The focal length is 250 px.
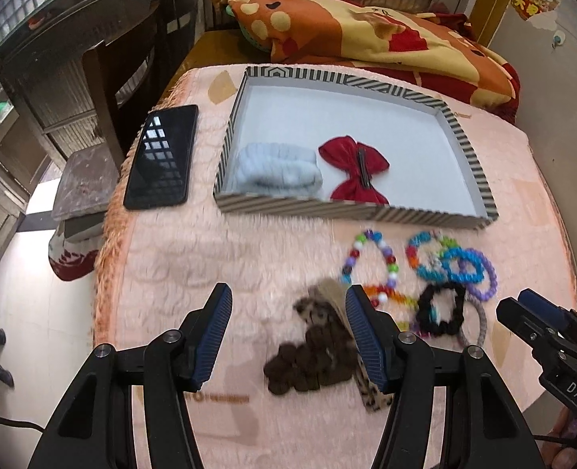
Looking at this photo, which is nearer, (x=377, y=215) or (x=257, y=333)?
(x=257, y=333)

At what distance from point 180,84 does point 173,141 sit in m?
0.123

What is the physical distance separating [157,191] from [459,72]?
0.523 m

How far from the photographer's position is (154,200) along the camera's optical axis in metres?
0.224

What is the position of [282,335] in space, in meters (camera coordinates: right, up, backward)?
(-0.005, -0.084, -0.193)

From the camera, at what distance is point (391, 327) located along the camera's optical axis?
0.084m

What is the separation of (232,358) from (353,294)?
126mm

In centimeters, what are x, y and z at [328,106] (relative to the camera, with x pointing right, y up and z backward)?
(5.6, 17.7, -30.7)

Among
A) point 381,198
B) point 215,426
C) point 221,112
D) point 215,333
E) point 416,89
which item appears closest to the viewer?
point 215,333

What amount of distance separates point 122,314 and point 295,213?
0.190 metres

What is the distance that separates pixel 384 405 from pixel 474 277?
0.554 feet

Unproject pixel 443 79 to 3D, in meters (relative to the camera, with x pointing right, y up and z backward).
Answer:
(0.295, 0.294, -0.332)

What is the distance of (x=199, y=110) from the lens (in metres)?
0.289

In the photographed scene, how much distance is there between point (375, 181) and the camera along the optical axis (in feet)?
0.855

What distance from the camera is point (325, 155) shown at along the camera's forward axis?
263 millimetres

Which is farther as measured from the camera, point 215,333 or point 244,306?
point 244,306

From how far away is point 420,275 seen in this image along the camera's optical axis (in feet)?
0.723

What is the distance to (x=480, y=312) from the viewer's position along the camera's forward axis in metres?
0.207

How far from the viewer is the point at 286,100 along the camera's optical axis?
305 mm

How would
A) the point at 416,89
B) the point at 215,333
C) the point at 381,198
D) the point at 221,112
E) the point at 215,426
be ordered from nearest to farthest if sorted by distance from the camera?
1. the point at 215,333
2. the point at 215,426
3. the point at 381,198
4. the point at 221,112
5. the point at 416,89

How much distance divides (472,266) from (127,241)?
0.382m

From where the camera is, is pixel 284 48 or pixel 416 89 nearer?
pixel 284 48

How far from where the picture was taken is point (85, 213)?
0.517 metres
